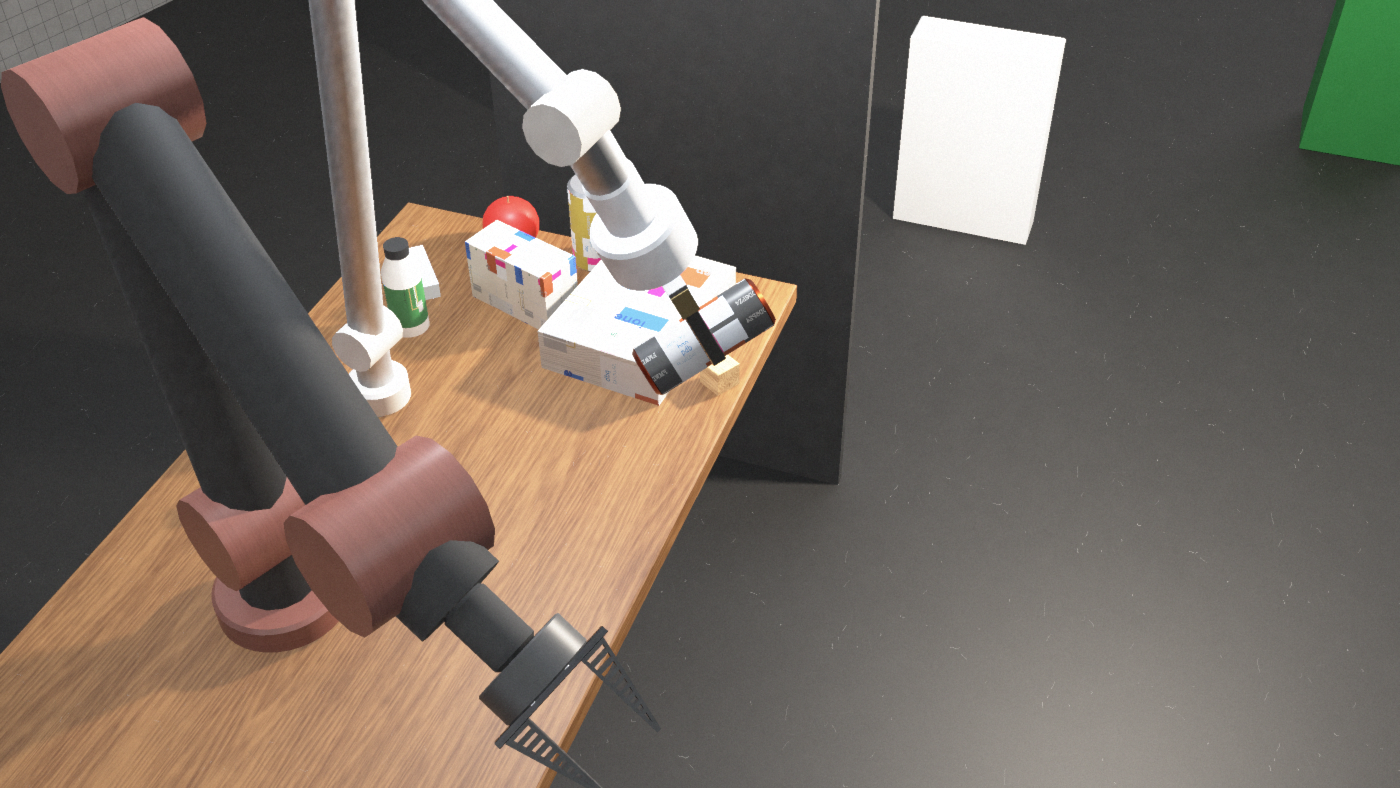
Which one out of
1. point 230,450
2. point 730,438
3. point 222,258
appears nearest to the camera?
point 222,258

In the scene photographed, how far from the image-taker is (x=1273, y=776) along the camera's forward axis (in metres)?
2.044

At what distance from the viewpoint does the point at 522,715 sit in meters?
1.018

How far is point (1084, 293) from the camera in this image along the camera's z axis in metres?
2.875

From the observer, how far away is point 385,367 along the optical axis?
164.8cm

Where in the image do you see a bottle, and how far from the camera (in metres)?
(404,287), 1.730 metres

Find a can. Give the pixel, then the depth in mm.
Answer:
(685, 350), 1341 mm

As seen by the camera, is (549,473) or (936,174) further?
(936,174)

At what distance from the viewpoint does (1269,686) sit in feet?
7.086

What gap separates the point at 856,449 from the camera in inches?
100.31

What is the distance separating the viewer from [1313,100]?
318.8 cm

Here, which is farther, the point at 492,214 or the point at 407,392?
the point at 492,214

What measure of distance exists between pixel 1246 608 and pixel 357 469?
1705 mm

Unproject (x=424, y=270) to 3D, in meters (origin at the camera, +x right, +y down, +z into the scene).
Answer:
(-0.356, -0.159, 1.849)

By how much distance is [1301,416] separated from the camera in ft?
8.534

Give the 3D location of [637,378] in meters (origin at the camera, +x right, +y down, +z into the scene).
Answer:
(-0.073, -0.018, 1.669)

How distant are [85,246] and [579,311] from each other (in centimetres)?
175.1

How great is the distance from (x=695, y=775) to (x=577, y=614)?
693mm

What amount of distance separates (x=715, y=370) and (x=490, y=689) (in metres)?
0.738
